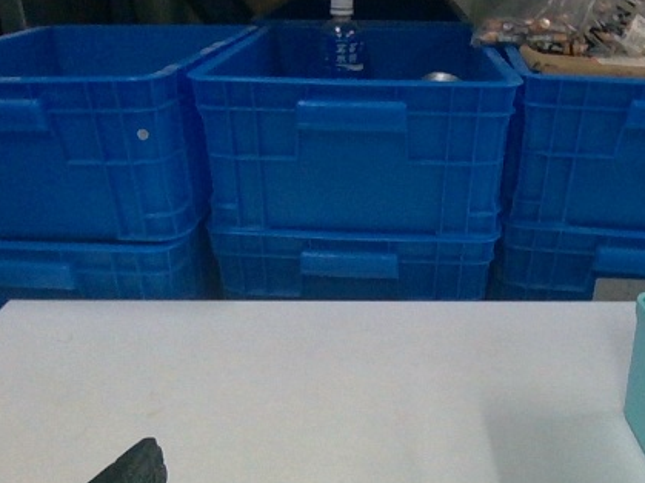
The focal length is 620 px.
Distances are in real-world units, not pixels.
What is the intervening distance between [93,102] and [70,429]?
286mm

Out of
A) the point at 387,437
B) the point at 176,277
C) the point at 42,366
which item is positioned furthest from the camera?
the point at 176,277

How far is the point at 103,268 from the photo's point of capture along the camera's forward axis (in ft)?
2.127

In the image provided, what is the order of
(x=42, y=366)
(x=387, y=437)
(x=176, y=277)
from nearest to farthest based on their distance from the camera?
(x=387, y=437), (x=42, y=366), (x=176, y=277)

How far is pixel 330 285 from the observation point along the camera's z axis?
0.686m

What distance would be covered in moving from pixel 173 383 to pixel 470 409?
0.245 m

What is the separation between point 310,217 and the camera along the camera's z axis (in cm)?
66.0

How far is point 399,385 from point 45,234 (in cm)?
39.0

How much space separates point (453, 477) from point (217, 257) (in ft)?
1.236

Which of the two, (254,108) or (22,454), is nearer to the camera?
(22,454)

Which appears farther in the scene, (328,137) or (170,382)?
(328,137)

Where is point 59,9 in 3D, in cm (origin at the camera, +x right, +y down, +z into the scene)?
(-44.3, -39.0, 113.5)

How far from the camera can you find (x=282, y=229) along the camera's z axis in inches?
26.38

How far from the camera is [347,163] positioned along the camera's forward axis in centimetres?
62.9

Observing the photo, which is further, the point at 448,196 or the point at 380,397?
the point at 448,196

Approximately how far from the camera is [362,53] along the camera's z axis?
3.000 feet

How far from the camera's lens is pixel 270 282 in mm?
698

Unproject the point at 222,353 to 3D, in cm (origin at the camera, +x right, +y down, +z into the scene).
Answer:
(-8.9, 10.0, 55.7)

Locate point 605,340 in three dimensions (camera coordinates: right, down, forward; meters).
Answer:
(0.262, 0.092, 0.553)

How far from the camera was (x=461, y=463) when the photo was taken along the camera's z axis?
420mm

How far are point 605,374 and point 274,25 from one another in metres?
0.701

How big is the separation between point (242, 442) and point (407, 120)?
0.333 meters

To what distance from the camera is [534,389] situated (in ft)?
1.612
